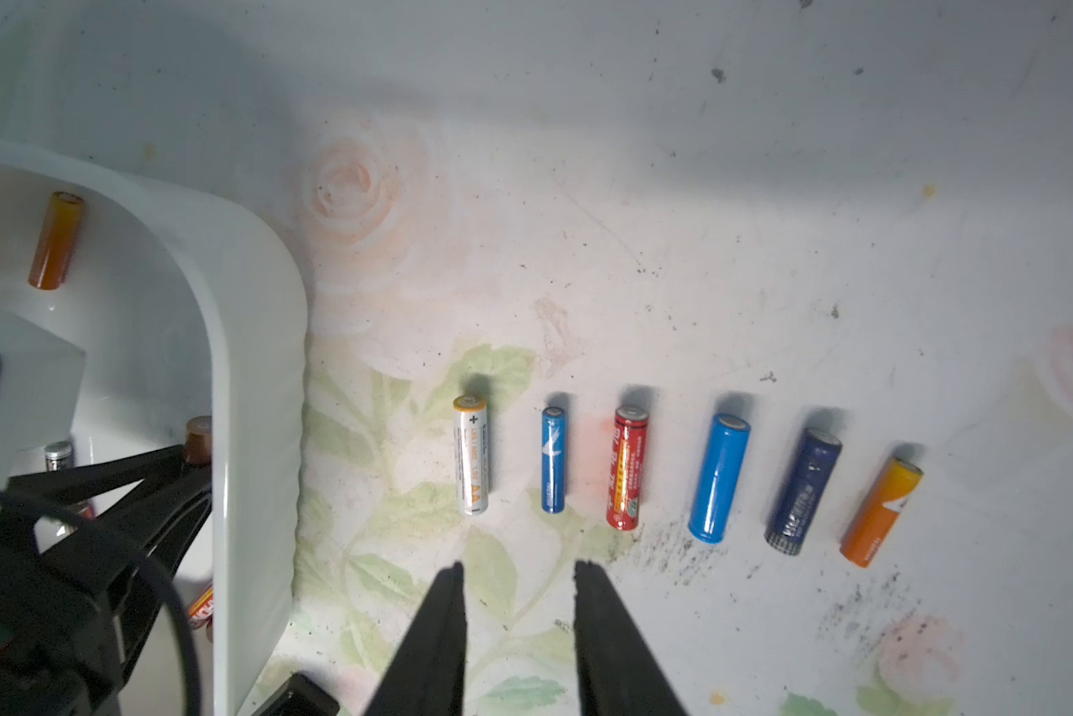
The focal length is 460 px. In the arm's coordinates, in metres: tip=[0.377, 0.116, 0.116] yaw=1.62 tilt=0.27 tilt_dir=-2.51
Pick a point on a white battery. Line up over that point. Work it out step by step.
White battery: at (471, 455)
Where the gripper would land: (546, 387)
Offset right in the picture ≈ -0.030 m
Offset up in the picture ≈ -0.027 m
Picture right, in the arm's axes = (cos(yaw), sin(yaw)) = (cos(1.62), sin(1.62)) = (-0.049, 0.999)
Picture up, in the arm's axes = (-sin(yaw), cos(yaw)) = (-0.999, -0.049)
Move = offset right × picture right + offset up × picture up = -0.030 × (-0.049, 0.999) + (-0.027) × (-0.999, -0.049) = (0.028, -0.029) m
Target = tip + move = (0.377, 0.116) + (0.028, -0.029) = (0.405, 0.087) m
Length of the move = √(0.028² + (-0.029)²) = 0.040 m
Lined up already (within 0.02 m)? 0.040 ≥ 0.02, so no
